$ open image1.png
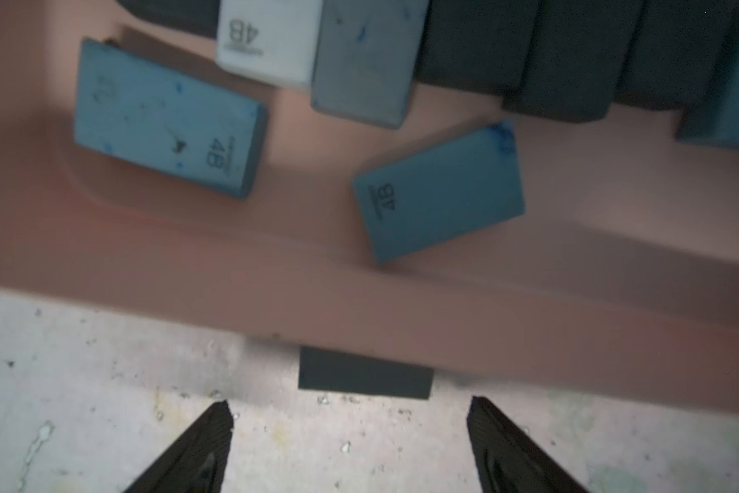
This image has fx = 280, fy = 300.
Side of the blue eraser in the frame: left.
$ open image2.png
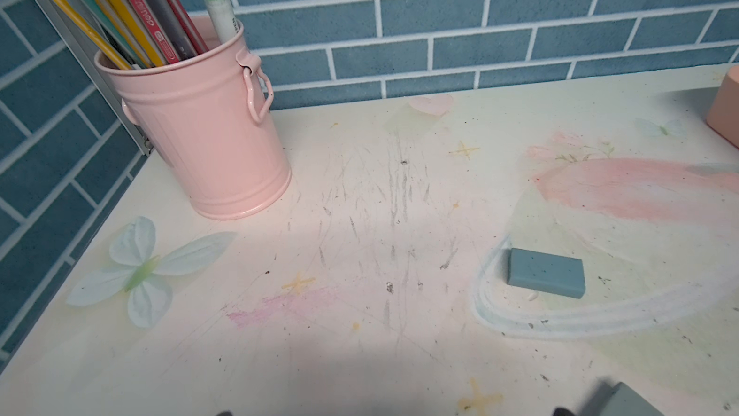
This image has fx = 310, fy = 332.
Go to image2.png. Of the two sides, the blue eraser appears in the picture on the right.
